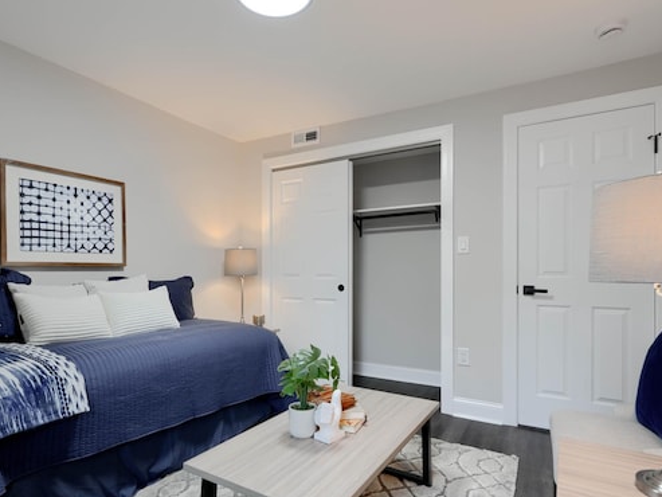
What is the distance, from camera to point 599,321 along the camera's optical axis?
2703 millimetres

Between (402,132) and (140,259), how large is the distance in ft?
7.69

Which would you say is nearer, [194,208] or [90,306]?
[90,306]

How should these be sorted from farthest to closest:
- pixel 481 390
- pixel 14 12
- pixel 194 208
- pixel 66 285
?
pixel 194 208
pixel 481 390
pixel 66 285
pixel 14 12

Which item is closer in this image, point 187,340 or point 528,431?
point 187,340

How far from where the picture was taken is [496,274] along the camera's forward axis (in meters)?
2.99

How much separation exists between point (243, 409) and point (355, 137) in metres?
2.39

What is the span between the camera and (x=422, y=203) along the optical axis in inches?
153

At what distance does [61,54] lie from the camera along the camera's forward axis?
94.5 inches

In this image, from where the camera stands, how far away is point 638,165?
2649 mm

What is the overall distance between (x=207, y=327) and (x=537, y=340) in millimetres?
2242

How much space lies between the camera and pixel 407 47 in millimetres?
2470

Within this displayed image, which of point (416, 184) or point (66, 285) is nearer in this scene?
point (66, 285)

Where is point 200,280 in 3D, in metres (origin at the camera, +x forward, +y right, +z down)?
(3.60, -1.21, 0.29)

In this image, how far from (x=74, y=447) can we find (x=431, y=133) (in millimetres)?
3035

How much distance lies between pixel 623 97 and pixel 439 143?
3.73 feet

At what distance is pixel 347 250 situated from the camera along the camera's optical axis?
3.63m

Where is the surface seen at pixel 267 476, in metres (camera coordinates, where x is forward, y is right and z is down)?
(1.24, -0.20, 0.72)

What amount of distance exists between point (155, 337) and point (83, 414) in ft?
1.94

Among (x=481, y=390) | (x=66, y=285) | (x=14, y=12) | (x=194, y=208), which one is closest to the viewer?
(x=14, y=12)

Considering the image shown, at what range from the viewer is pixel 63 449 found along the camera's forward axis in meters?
1.54

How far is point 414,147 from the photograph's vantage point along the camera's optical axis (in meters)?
3.39

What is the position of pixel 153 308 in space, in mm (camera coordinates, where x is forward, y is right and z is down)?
(2474, -1138, 382)
